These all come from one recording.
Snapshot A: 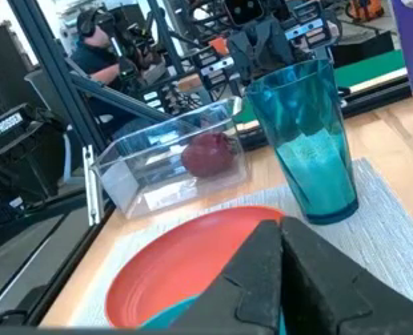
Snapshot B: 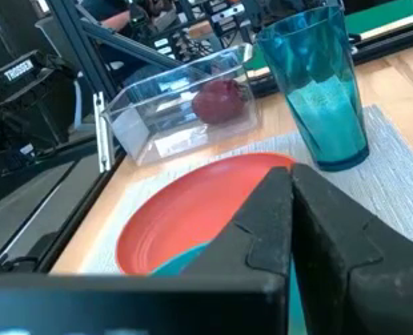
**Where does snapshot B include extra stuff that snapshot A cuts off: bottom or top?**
bottom

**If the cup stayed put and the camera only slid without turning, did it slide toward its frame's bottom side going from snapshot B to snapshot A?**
no

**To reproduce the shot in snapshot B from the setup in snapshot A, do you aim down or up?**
down

